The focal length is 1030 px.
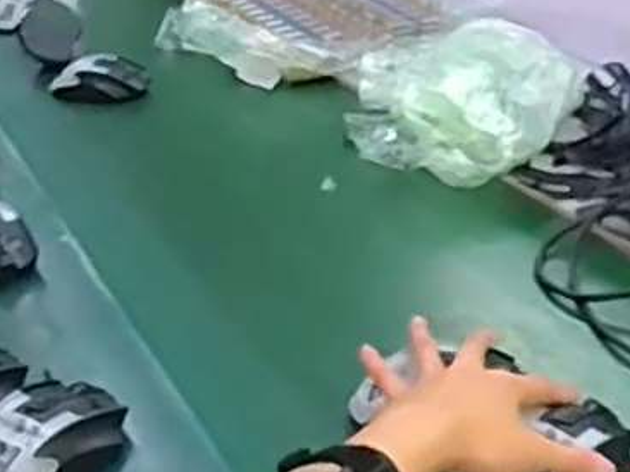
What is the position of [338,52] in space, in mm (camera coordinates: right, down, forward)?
(28, -222, 1244)

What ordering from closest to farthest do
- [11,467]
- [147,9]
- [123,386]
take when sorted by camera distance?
[11,467] → [123,386] → [147,9]

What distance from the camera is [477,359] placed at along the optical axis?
2.081ft

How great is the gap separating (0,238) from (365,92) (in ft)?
1.486

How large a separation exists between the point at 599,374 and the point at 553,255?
0.166 meters

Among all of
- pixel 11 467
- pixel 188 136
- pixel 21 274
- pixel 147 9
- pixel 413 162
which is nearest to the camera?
pixel 11 467

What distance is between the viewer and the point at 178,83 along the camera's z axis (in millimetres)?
1252

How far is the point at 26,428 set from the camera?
61.9 cm

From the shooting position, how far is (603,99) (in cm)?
115.8

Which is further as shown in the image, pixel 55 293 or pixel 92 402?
pixel 55 293

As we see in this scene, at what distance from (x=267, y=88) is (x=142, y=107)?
0.518 ft

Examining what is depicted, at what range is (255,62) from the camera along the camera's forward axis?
1.261m

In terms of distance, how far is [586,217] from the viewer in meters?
0.894

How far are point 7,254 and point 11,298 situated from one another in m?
0.037

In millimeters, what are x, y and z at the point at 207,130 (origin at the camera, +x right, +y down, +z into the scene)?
(-119, -117, 1134)

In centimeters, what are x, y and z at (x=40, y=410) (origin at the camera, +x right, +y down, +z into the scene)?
(-16.7, 10.6, 63.3)

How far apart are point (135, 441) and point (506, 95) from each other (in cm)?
51.6

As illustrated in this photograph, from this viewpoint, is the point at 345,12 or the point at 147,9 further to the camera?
the point at 147,9

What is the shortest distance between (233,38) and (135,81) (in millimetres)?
147

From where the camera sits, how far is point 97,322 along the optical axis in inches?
33.56

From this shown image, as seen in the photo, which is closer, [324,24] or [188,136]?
[188,136]

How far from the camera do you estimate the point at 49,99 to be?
1.216 meters

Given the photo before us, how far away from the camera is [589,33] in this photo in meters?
1.645
